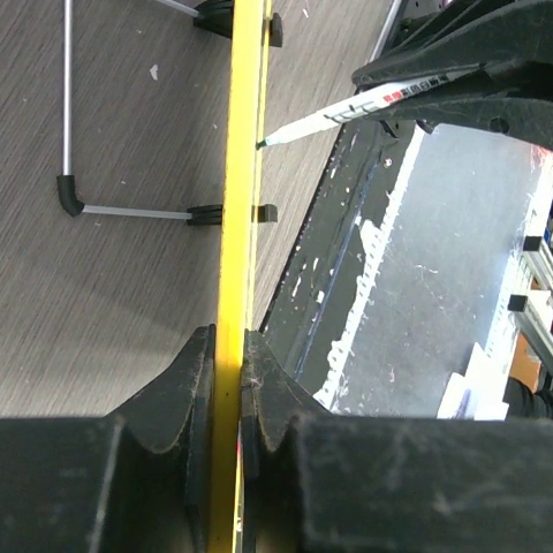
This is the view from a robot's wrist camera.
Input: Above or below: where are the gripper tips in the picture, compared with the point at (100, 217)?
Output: below
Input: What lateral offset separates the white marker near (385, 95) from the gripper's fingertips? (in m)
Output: right 0.077
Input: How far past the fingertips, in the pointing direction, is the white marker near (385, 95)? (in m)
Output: 0.140
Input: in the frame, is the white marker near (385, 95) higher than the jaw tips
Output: yes
